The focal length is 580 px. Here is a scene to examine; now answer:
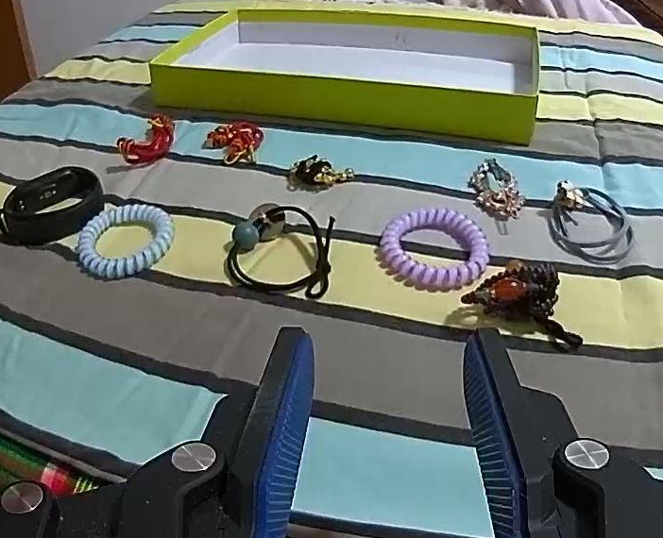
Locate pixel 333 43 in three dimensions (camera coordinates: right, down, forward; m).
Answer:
(0.000, -0.199, 0.489)

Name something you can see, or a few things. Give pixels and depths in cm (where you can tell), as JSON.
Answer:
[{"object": "brown clip", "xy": [516, 289], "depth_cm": 22.3}, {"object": "light blue coil hair tie", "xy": [124, 241]}, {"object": "shallow lime-green box", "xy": [350, 95], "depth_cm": 36.0}, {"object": "purple coil tie", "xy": [434, 246]}, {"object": "black wristband", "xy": [50, 204]}]

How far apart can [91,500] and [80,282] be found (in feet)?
0.69

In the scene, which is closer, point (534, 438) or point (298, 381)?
point (534, 438)

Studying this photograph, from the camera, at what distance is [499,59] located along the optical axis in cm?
44.9

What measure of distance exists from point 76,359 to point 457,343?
0.16m

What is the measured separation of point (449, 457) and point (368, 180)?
0.18 meters

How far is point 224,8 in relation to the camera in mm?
617

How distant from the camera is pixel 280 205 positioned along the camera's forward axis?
12.33 inches

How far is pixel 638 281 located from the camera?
0.801 ft

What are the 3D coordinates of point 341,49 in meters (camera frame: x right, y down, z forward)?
(0.007, -0.191, 0.482)

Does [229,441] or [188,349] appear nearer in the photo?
[229,441]

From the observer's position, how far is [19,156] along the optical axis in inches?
14.66

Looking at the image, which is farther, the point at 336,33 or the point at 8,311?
the point at 336,33

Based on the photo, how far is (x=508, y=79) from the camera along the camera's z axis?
42.0 centimetres

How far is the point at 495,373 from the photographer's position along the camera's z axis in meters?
0.10

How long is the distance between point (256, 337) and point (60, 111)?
0.30 m

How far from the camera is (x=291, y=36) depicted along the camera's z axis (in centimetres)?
49.8
